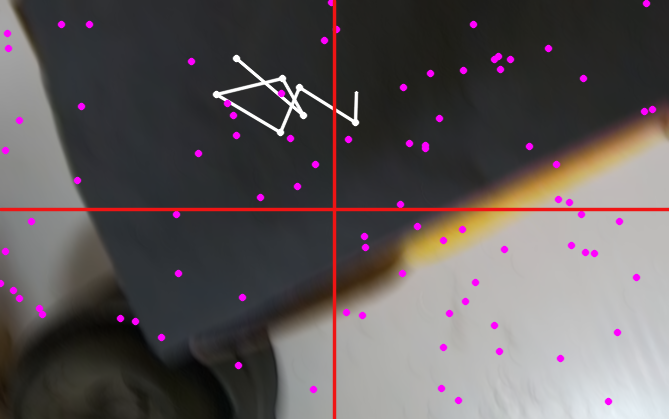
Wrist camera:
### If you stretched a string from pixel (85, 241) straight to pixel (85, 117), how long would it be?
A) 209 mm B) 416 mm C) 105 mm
C)

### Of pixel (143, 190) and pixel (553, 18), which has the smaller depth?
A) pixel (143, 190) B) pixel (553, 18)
B)

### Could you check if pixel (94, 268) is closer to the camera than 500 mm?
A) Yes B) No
A)

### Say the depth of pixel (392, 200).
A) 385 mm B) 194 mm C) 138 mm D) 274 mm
C)

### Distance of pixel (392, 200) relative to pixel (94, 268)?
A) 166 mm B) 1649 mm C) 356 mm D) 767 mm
A)

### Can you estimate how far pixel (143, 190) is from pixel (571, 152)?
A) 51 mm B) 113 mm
B)

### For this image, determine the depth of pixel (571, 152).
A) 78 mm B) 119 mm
B)

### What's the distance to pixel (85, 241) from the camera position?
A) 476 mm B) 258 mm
B)

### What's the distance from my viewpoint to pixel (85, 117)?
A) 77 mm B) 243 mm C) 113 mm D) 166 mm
D)

